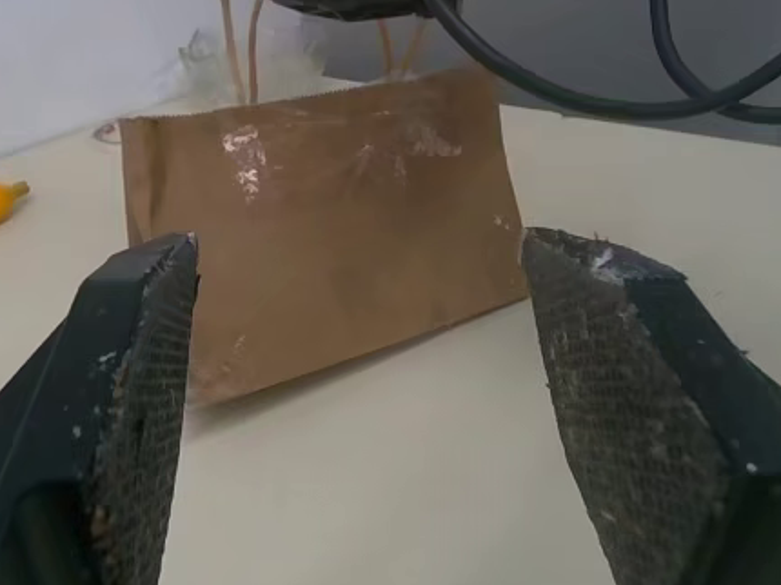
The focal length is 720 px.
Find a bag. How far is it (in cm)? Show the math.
Location: (333, 224)
Edges: (298, 97), (351, 359)
Size in pixels = sqrt((351 - 298)^2 + (359 - 97)^2) = 267 px
True size: about 12.1 cm
Distance = focal length * true size / size in pixels = 720 * 12.1 / 267 = 32.6 cm
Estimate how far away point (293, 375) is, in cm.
30.6
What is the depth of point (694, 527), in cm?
6.2
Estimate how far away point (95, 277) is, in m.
0.079
